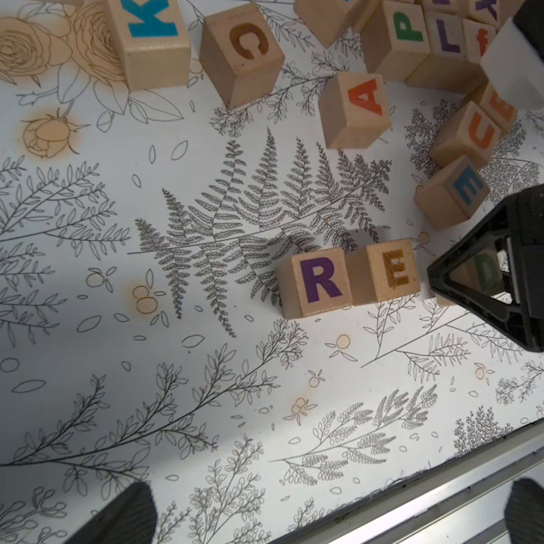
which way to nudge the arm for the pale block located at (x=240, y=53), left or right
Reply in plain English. In this image, the pale block located at (x=240, y=53) sits on the gripper's left.
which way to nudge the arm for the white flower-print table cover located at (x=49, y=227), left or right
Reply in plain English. In this image, the white flower-print table cover located at (x=49, y=227) sits on the gripper's left.
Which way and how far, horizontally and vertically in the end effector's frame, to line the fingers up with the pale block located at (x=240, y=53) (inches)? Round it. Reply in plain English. The in-plane displacement from the gripper axis to the pale block located at (x=240, y=53) amounts to 2 inches left and 4 inches up.
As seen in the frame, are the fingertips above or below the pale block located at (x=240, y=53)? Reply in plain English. In the frame, the fingertips are below the pale block located at (x=240, y=53).
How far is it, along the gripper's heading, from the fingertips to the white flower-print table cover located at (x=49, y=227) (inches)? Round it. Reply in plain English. Counting only the direction the gripper points, the white flower-print table cover located at (x=49, y=227) is ahead of the jaw tips by 4 inches.
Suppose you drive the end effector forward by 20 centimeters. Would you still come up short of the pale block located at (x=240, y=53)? No.
